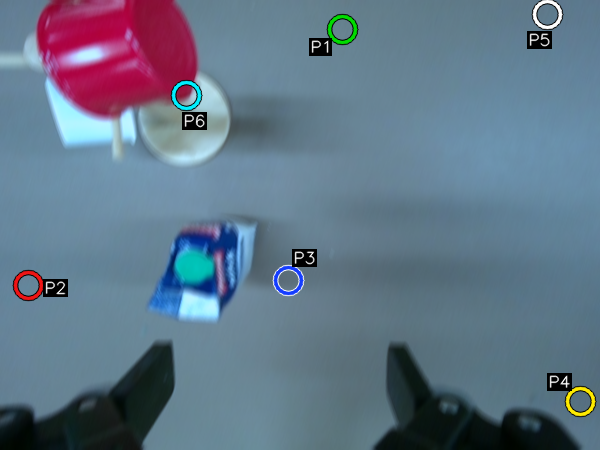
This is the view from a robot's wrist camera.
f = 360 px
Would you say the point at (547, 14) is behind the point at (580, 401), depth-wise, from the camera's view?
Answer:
nope
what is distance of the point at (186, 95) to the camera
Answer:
about 0.254 metres
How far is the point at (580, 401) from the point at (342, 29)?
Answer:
about 0.680 metres
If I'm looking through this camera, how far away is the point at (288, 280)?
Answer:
about 0.544 metres
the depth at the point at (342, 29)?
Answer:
about 0.490 metres
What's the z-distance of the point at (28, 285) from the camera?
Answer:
about 0.542 metres
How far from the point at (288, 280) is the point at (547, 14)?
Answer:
about 0.513 metres
